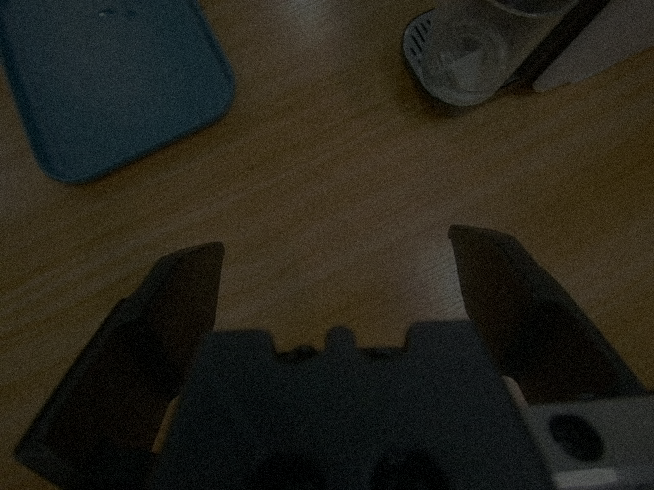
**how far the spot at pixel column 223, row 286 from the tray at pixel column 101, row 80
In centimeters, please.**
about 20cm

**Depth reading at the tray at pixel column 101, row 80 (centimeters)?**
about 25cm

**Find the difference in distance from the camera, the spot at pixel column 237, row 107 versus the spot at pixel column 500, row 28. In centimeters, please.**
about 9cm

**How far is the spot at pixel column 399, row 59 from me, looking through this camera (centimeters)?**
about 26cm

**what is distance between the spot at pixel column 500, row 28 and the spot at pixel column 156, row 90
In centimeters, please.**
about 25cm

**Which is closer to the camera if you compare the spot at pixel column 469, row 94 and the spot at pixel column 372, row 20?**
the spot at pixel column 469, row 94

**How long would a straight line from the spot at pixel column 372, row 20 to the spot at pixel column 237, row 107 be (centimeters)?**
about 14cm

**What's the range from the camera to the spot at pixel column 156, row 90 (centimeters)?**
about 25cm

